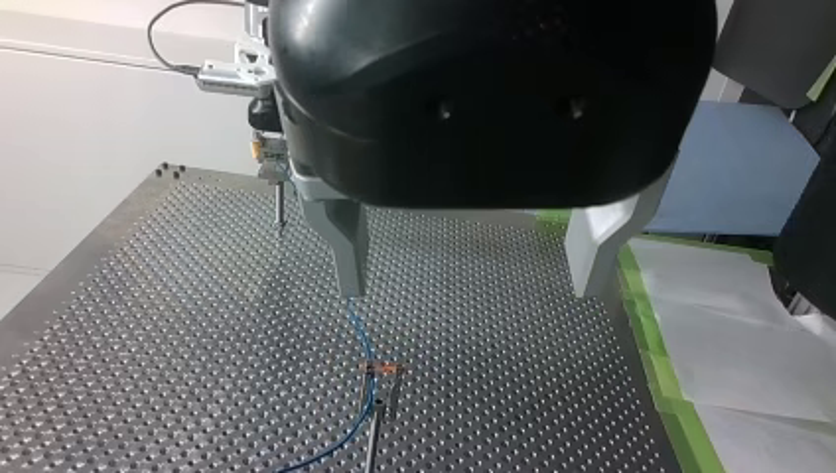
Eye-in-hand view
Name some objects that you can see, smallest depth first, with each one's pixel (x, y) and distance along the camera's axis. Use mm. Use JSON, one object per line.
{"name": "thin metal rod", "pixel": [379, 408], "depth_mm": 631}
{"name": "green tape", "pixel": [695, 452], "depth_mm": 673}
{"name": "blue cable", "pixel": [357, 324], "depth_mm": 782}
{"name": "white paper sheet", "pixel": [718, 359], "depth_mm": 831}
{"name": "green tape", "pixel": [545, 215], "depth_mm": 1124}

